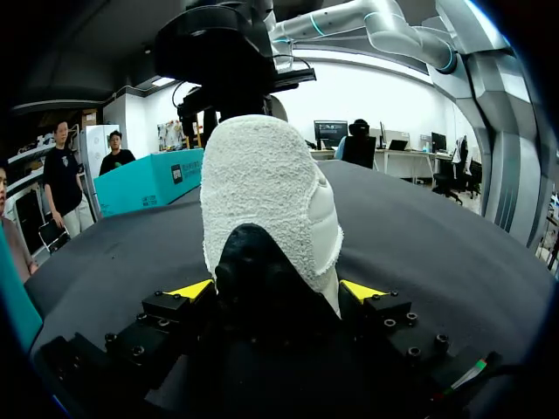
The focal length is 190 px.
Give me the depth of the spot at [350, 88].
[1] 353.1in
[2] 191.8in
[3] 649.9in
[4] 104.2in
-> [4]
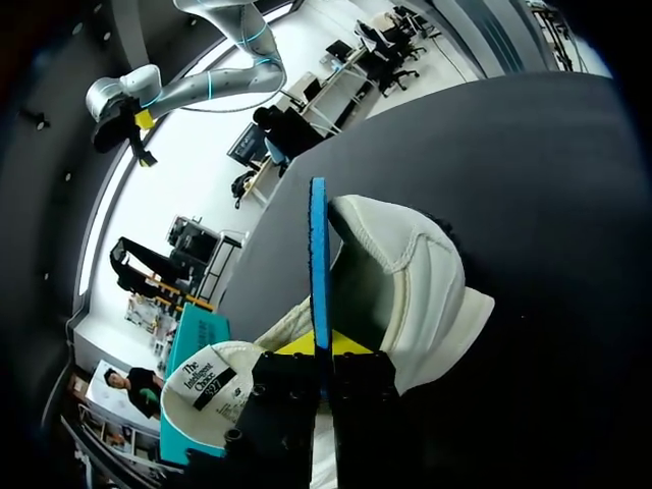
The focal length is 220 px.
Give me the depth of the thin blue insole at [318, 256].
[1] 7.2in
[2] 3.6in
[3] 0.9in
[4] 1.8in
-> [2]
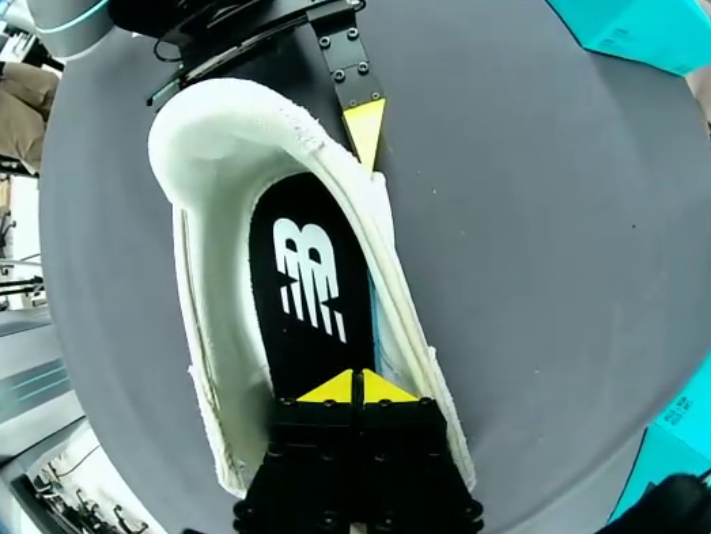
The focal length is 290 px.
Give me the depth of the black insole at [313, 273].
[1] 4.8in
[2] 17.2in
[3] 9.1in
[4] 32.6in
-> [1]
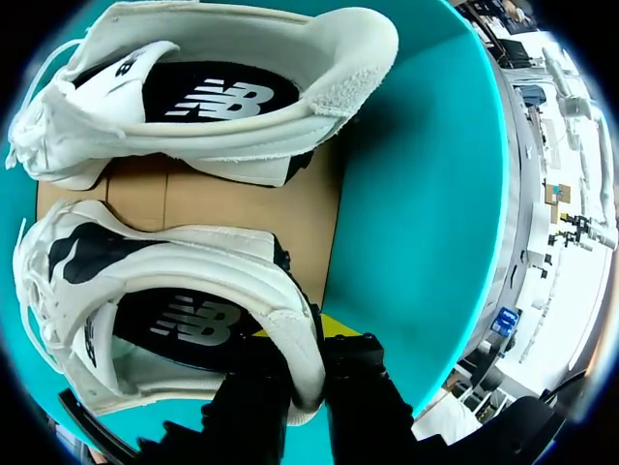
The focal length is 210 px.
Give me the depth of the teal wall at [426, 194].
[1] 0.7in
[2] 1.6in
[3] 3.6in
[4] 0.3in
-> [3]
